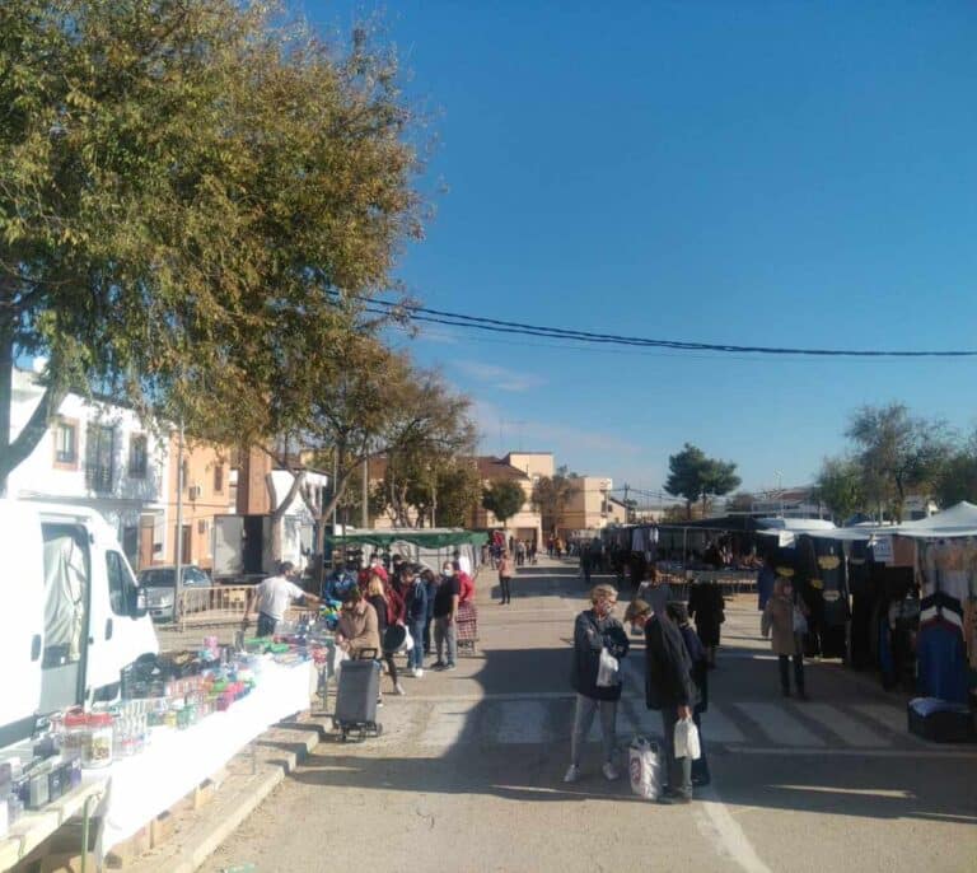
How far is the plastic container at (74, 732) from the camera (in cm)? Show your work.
Opposite edges: (74, 710), (74, 756)
Actual size ≈ 27.3 cm
Size in the image = 756 − 710 = 46 px
Focal length ≈ 990 px
Depth = focal length × actual size ÷ size in the image = 990 × 27.3 ÷ 46 = 587.5 cm
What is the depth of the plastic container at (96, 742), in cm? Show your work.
Opposite edges: (99, 711), (96, 766)
Actual size ≈ 32.4 cm
Size in the image = √((99 − 96)² + (766 − 711)²) = 55 px
Depth = focal length × actual size ÷ size in the image = 990 × 32.4 ÷ 55 = 583.2 cm
